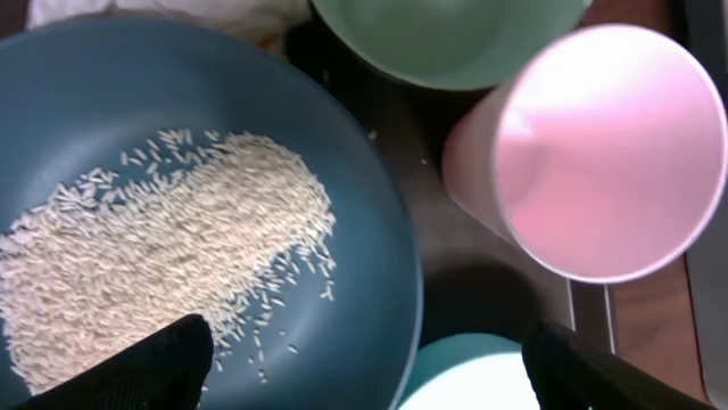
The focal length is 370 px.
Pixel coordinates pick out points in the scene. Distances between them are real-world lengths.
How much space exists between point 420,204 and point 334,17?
0.319 feet

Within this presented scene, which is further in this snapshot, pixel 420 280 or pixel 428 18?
pixel 428 18

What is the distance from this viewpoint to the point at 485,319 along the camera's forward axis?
199mm

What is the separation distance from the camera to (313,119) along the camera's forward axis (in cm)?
15.3

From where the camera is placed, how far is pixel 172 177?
0.575ft

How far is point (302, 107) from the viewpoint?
5.94 inches

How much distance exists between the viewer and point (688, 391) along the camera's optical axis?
0.709 feet

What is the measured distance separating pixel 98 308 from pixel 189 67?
11.7 centimetres

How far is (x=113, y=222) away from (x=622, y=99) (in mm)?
215

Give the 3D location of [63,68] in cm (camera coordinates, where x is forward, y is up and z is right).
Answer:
(13.6, 5.1, -11.3)

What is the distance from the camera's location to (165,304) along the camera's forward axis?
0.567 ft

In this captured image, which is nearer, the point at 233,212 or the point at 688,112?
the point at 688,112

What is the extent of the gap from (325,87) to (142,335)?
5.79 inches

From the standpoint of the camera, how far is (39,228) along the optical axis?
6.54 inches

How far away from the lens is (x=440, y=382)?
15.4cm

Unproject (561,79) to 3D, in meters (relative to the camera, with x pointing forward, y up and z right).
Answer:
(0.128, 0.044, 0.068)

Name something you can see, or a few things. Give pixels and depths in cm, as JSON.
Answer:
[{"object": "blue plate", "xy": [102, 92], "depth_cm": 15.0}]
